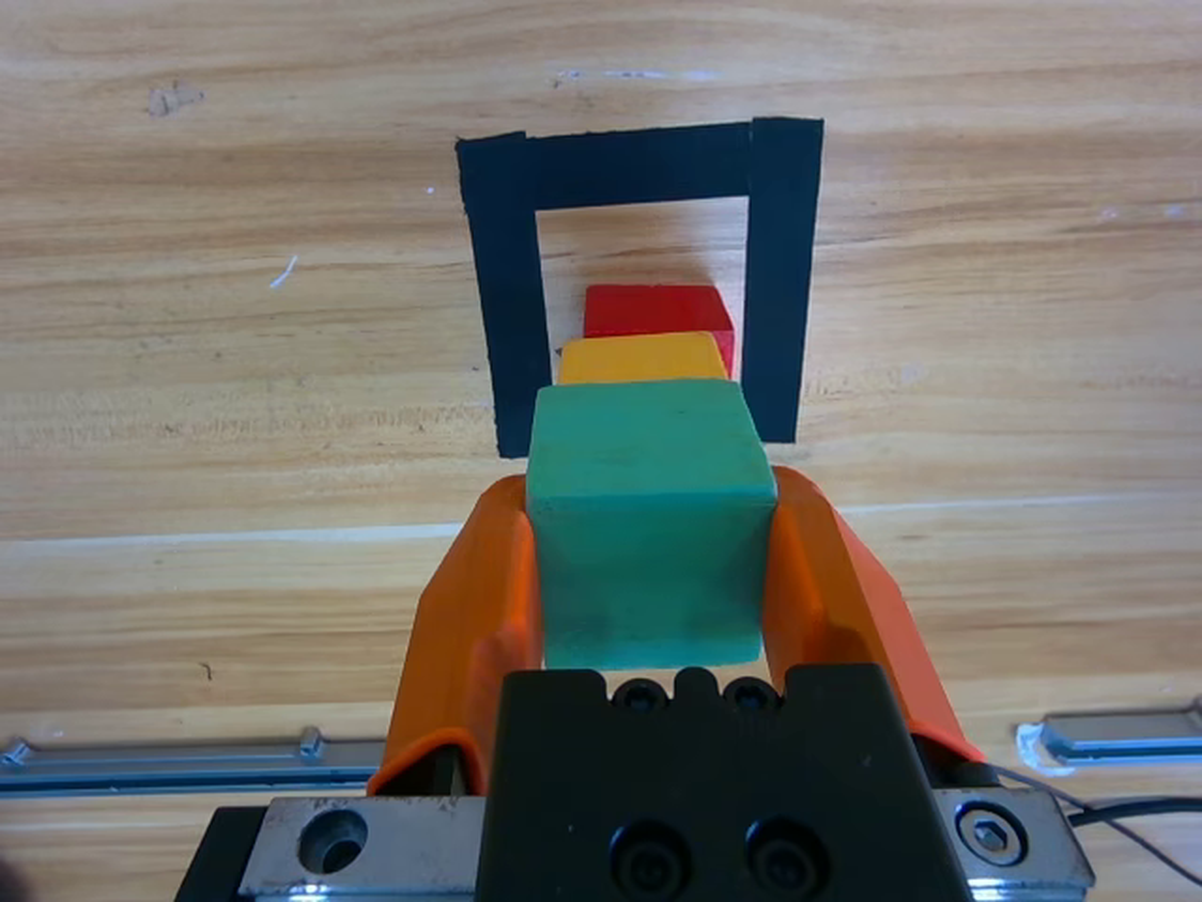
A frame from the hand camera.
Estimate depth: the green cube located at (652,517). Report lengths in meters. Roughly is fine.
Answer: 0.12 m.
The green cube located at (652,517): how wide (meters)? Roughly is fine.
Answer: 0.04 m wide.
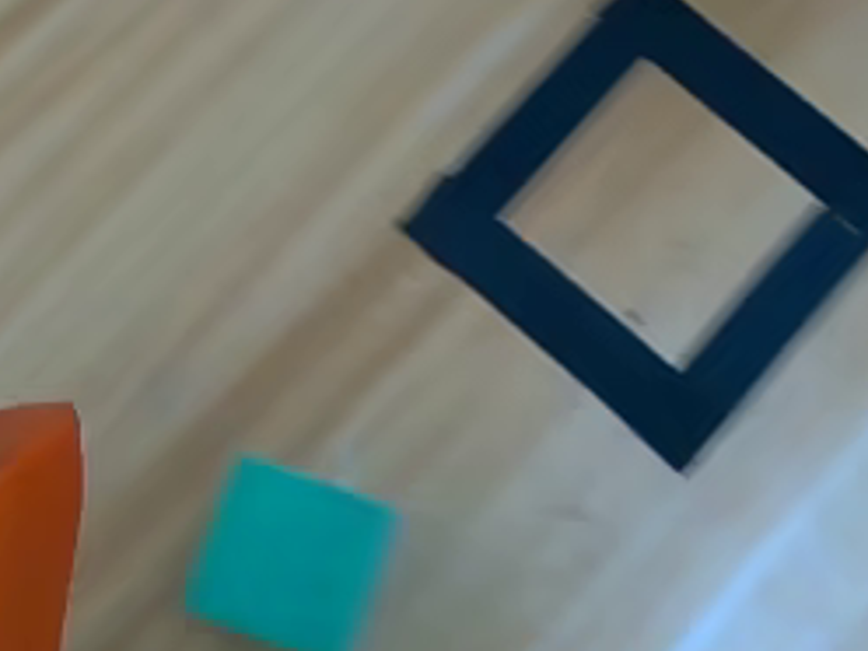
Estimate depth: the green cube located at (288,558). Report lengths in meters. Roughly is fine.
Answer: 0.33 m.
